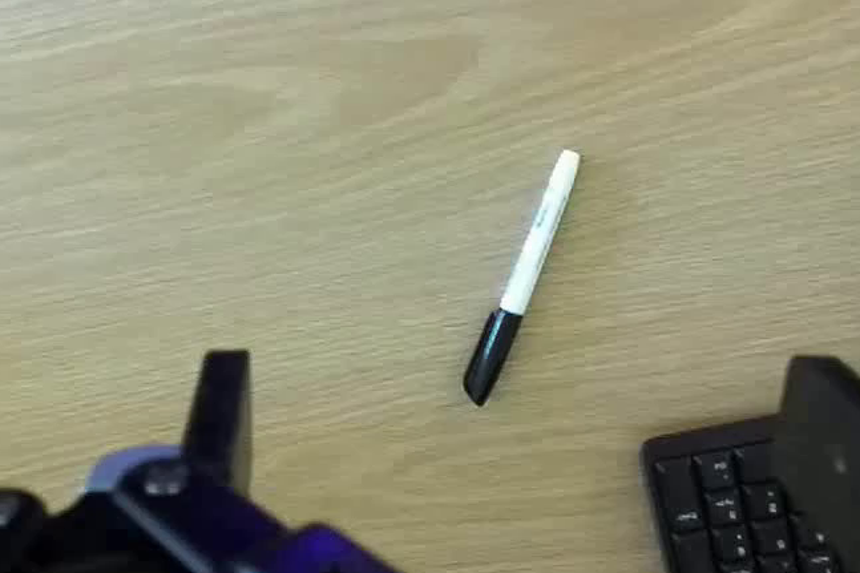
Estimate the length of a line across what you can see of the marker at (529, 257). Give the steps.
Physical size ≈ 13.9 cm
Endpoints: (471, 398), (574, 152)
Size in pixels = √((574 - 471)² + (398 - 152)²) = 267 px
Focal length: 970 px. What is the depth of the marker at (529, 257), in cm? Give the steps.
Distance = focal length · physical size / size in pixels = 970 · 13.9 / 267 = 50.5 cm
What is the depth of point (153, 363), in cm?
55.1
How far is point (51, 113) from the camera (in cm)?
53.4
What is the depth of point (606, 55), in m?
0.489
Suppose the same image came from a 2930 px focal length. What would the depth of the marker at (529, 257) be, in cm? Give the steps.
Distance = focal length · physical size / size in pixels = 2930 · 13.9 / 267 = 152.5 cm
